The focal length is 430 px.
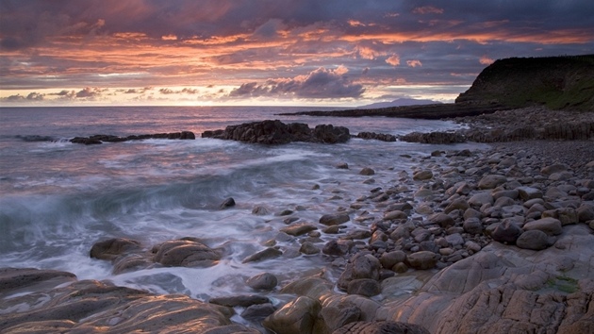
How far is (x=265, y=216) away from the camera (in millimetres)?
9234

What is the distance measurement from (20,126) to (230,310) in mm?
44674

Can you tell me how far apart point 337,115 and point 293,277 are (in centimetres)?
6059

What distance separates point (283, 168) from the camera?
15.4 metres

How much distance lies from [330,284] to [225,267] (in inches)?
68.4

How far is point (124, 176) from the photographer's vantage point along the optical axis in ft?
44.5

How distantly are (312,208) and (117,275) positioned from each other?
467cm

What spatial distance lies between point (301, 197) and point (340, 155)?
869 centimetres

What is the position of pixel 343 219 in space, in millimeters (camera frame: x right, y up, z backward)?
(912, -1022, -8375)

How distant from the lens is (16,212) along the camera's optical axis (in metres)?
8.99

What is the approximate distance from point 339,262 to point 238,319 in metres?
2.02

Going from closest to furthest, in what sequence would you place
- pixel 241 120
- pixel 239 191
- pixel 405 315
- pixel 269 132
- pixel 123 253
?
pixel 405 315 → pixel 123 253 → pixel 239 191 → pixel 269 132 → pixel 241 120

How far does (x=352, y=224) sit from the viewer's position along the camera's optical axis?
830cm

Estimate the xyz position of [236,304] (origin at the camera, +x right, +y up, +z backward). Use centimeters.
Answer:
(-71, -160, -498)

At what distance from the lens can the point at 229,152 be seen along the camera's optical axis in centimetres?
2078

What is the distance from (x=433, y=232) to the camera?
278 inches

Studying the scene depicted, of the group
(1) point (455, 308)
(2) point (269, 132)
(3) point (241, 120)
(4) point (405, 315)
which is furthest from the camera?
(3) point (241, 120)

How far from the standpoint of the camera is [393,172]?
14.9 meters

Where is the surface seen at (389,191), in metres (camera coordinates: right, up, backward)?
(2.32, -0.60, -10.73)

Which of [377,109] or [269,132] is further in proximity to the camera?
[377,109]

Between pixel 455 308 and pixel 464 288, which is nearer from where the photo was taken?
pixel 455 308

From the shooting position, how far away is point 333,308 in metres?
4.37

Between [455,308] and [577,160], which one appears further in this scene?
[577,160]
